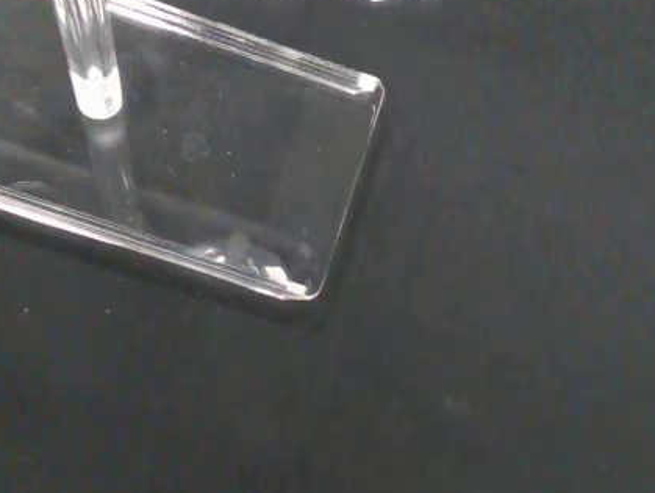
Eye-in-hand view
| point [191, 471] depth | 324 mm |
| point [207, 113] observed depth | 367 mm |
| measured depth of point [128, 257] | 346 mm |
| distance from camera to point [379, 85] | 382 mm |
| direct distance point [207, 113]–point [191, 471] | 133 mm |
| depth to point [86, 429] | 324 mm |
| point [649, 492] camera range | 343 mm |
